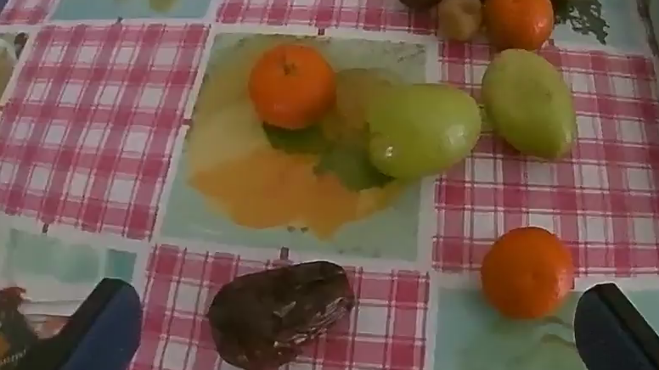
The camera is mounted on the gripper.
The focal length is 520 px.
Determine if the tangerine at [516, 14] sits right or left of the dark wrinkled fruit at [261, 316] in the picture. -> right
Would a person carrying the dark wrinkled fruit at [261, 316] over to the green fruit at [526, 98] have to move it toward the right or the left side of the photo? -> right
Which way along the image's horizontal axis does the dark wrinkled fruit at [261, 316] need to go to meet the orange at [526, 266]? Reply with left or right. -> right
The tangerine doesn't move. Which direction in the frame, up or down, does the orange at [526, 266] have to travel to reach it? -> up
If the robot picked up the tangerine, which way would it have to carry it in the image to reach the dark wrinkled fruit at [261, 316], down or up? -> down
